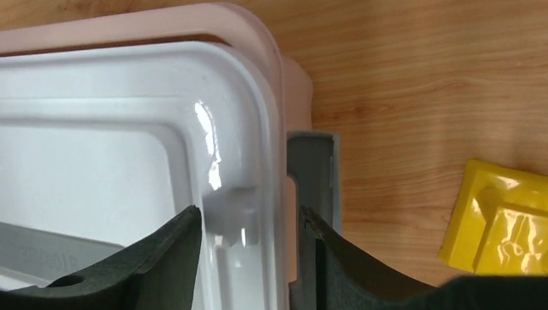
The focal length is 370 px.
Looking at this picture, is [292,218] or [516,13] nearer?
[292,218]

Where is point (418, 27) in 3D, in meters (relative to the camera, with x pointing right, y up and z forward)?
(0.097, 0.086, 0.249)

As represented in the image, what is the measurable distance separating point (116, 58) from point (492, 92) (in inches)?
8.92

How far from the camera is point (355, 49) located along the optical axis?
267 mm

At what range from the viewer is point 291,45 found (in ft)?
0.930

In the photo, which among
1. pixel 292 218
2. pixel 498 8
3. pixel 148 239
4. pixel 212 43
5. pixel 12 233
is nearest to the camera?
pixel 148 239

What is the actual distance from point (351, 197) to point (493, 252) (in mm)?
102

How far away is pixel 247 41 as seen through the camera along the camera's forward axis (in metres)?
0.139

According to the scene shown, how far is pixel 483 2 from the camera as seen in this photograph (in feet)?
0.765

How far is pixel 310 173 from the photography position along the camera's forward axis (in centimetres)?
16.7

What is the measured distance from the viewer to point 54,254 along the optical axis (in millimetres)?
198

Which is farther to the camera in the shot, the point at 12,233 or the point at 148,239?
the point at 12,233

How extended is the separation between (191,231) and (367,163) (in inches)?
7.39

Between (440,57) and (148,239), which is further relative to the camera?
(440,57)

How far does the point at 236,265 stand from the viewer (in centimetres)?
14.9

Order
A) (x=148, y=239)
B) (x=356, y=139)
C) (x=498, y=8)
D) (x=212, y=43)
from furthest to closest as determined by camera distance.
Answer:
(x=356, y=139) → (x=498, y=8) → (x=212, y=43) → (x=148, y=239)

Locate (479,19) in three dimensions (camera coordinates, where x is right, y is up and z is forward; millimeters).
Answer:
(130, 86, 236)

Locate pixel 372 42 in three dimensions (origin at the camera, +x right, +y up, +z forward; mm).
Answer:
(70, 79, 262)

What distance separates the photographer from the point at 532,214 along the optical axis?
0.753 feet

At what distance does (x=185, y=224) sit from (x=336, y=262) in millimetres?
54

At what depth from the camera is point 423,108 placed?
258 mm

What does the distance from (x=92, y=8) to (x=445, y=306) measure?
0.397 meters
